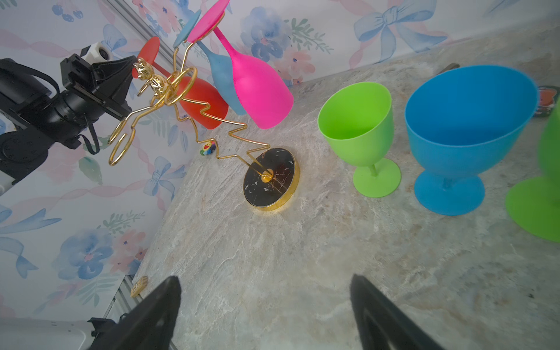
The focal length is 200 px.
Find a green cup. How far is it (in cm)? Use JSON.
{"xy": [356, 127], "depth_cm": 28.8}
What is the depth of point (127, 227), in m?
0.69
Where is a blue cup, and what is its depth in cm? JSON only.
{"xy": [469, 111], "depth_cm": 20.4}
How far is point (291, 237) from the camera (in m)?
0.39
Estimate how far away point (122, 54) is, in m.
0.65
